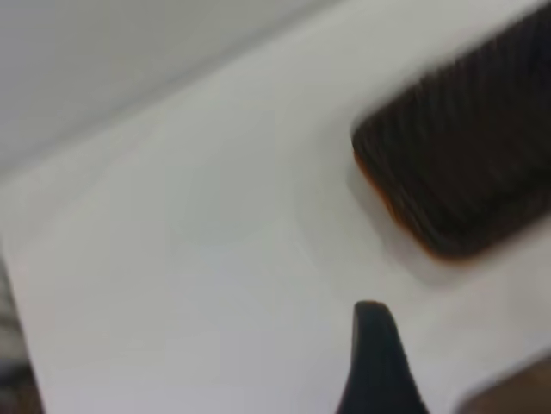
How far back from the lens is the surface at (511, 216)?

That's 54.4 cm.

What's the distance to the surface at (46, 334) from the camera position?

Looks like 68.9 cm.

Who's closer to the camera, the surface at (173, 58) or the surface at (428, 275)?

The surface at (428, 275), it seems.

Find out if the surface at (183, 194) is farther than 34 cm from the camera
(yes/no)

Yes

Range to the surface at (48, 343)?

Around 68.3 cm.

